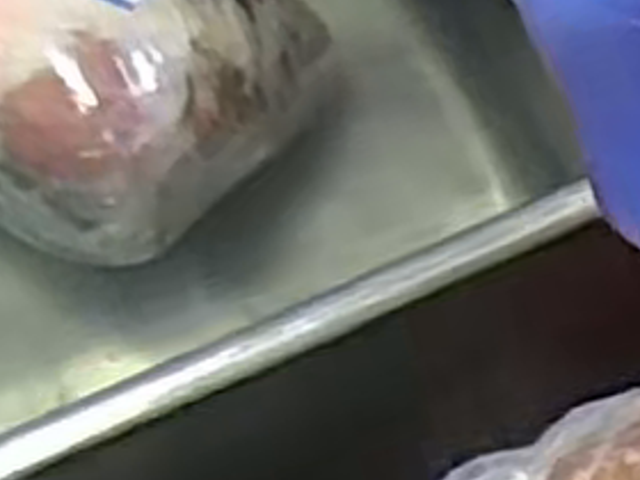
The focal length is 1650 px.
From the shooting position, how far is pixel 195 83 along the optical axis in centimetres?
105.2

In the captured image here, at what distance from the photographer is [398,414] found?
84.2 centimetres

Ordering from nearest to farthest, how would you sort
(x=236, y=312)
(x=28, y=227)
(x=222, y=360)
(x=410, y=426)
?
(x=222, y=360) → (x=410, y=426) → (x=28, y=227) → (x=236, y=312)

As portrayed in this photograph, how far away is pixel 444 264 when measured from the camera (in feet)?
2.213

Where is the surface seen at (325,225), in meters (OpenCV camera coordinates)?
(0.004, -0.011, 1.172)

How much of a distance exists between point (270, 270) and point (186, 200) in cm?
13.4

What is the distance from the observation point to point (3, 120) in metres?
1.048

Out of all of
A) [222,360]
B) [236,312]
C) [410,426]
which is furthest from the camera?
[236,312]

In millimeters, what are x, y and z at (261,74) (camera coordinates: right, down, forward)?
(-38, -108, 1076)

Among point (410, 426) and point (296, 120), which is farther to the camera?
point (296, 120)

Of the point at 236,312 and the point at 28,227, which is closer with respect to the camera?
the point at 28,227

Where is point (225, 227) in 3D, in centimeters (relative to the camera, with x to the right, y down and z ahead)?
(-6.6, -0.9, 114.8)

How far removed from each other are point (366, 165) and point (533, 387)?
34.7cm

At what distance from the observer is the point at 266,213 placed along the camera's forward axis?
1.155m

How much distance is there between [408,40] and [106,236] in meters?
0.279

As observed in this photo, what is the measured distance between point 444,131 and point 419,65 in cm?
5.0

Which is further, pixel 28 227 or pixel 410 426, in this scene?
pixel 28 227

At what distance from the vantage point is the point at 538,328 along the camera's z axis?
83.6 centimetres

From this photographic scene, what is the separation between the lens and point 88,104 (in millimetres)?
1051

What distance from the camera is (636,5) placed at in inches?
10.11

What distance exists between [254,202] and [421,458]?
33.6 centimetres

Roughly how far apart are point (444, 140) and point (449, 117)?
1.7 centimetres

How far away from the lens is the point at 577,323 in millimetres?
836
